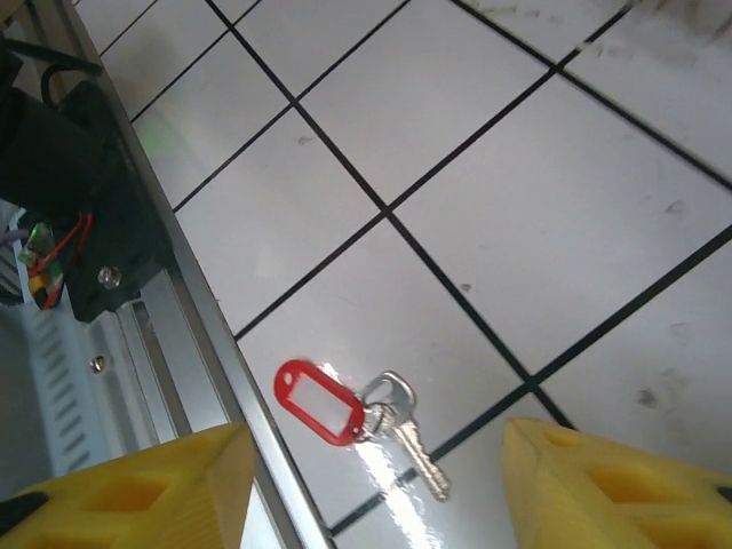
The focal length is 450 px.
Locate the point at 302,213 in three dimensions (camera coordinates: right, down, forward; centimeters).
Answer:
(-3.3, -3.4, 23.3)

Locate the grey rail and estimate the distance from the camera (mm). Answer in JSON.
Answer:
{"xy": [183, 355], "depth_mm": 234}

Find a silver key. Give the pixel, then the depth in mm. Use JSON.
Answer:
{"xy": [414, 450], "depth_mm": 175}

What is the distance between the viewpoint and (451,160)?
21.2 centimetres

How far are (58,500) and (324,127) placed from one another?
8.54 inches

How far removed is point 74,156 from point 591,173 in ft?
0.912

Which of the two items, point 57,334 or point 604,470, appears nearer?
point 604,470

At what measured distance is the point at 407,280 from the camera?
199 millimetres

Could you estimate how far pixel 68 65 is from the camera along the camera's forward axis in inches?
12.02

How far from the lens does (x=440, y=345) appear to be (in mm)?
184

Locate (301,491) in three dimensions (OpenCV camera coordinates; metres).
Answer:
(-0.027, 0.088, 0.187)

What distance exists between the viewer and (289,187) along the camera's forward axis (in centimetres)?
24.3

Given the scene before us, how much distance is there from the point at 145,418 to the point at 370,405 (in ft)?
0.407

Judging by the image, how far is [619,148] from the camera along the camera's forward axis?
181 millimetres

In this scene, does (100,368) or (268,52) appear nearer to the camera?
(100,368)

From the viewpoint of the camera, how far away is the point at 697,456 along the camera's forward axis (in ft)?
0.463

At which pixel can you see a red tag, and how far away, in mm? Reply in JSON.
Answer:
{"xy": [319, 402], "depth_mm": 196}

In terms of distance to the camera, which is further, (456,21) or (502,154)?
(456,21)

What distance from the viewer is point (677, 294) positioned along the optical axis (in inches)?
6.18

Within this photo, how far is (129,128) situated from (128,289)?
0.129 meters
